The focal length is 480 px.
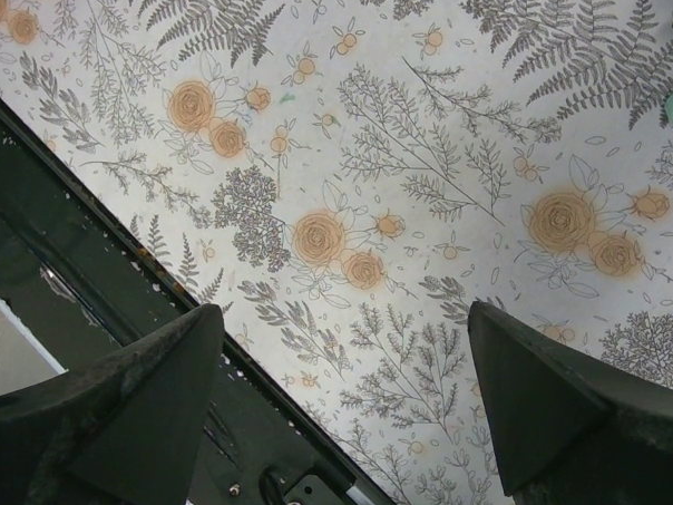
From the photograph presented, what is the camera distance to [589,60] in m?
0.311

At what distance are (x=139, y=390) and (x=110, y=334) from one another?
0.360 metres

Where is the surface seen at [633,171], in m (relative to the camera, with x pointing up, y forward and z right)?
(0.053, 0.310, 0.195)

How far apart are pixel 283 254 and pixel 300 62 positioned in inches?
5.68

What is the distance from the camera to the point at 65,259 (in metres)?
0.425

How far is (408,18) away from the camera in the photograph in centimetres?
33.7

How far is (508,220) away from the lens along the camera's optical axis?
33.1 cm

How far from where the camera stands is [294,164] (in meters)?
0.366

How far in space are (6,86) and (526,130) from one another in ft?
1.428

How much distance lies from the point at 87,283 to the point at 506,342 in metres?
0.399

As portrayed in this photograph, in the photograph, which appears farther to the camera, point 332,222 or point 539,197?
point 332,222

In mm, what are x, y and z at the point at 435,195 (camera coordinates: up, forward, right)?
(41, 343, 70)

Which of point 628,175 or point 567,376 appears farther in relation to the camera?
point 628,175

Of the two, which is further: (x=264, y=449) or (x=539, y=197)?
(x=264, y=449)

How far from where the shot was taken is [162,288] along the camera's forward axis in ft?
1.324

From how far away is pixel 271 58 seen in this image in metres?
0.364

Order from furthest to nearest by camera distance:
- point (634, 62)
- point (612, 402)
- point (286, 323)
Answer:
point (286, 323) → point (634, 62) → point (612, 402)

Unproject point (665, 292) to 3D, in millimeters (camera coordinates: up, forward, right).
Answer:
(-27, 311, 218)

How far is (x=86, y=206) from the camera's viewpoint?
1.377 feet

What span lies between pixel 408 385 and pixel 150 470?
0.926ft

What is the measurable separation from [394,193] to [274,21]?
15.8 centimetres

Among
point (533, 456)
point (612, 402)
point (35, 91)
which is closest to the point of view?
point (612, 402)

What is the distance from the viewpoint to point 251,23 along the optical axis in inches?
14.41
